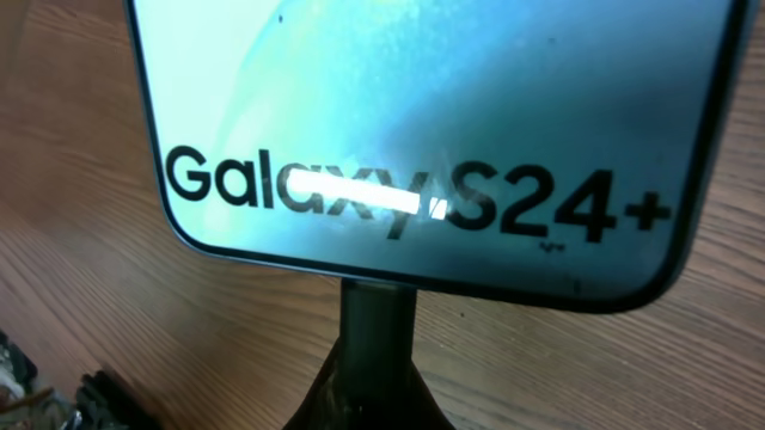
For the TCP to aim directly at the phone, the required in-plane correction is 1 centimetre to the right and 6 centimetres up.
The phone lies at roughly 5 centimetres from the camera.
